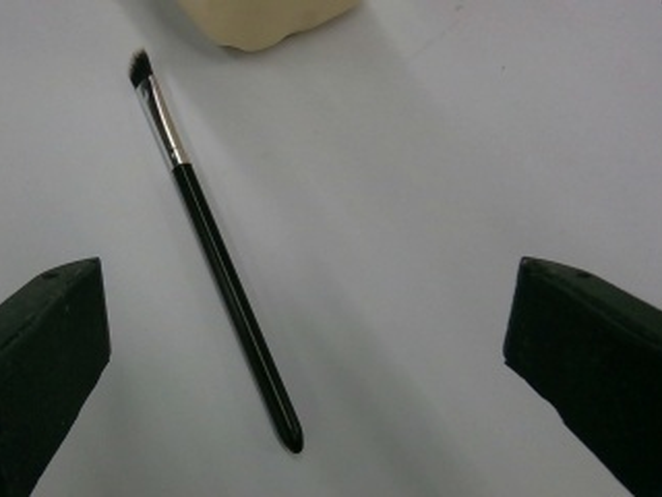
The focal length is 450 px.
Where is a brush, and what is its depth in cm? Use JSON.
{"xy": [214, 249], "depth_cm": 15.6}
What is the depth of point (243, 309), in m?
0.149
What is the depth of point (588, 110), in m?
0.196
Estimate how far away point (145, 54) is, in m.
0.181
